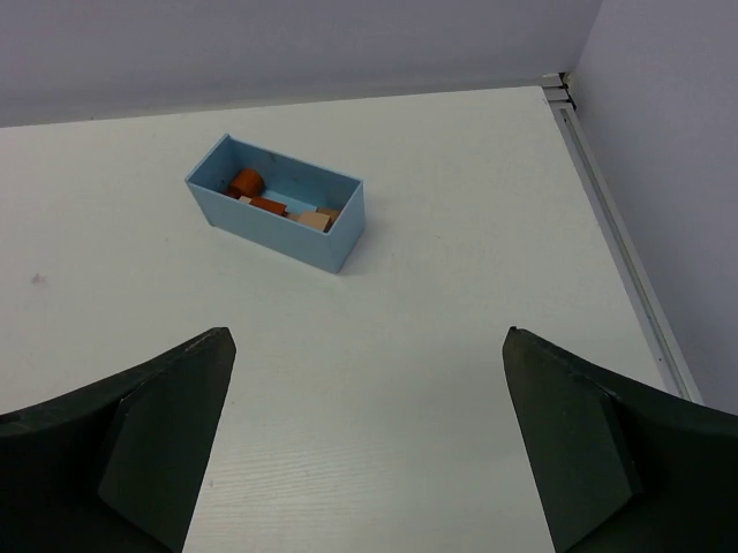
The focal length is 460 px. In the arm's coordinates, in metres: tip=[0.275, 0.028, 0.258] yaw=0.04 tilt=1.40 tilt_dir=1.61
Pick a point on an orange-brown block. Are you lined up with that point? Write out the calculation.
Orange-brown block: at (249, 183)
Going straight down, the gripper lands at: (381, 464)
Error right in the image ≈ -0.142 m
Error up in the image ≈ 0.292 m
Image right, in the arm's axes = (cos(yaw), sin(yaw)) = (cos(0.04), sin(0.04)) = (0.999, 0.040)
Image up, in the arm's axes = (-sin(yaw), cos(yaw)) = (-0.040, 0.999)
Move = error right · image right + error up · image up = -0.142 · (0.999, 0.040) + 0.292 · (-0.040, 0.999) = (-0.154, 0.286) m
Target = tip + move = (0.275, 0.028) + (-0.154, 0.286) = (0.121, 0.314) m
Length of the move = √((-0.154)² + 0.286²) = 0.325 m
Lined up (within 0.02 m)? 0.325 ≥ 0.02, so no
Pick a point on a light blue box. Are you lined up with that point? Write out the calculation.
Light blue box: at (301, 184)
Going straight down, the gripper lands at: (381, 464)
Error right in the image ≈ -0.082 m
Error up in the image ≈ 0.281 m
Image right, in the arm's axes = (cos(yaw), sin(yaw)) = (cos(0.04), sin(0.04)) = (0.999, 0.040)
Image up, in the arm's axes = (-sin(yaw), cos(yaw)) = (-0.040, 0.999)
Move = error right · image right + error up · image up = -0.082 · (0.999, 0.040) + 0.281 · (-0.040, 0.999) = (-0.093, 0.277) m
Target = tip + move = (0.275, 0.028) + (-0.093, 0.277) = (0.182, 0.305) m
Length of the move = √((-0.093)² + 0.277²) = 0.292 m
Lined up (within 0.02 m)? 0.292 ≥ 0.02, so no
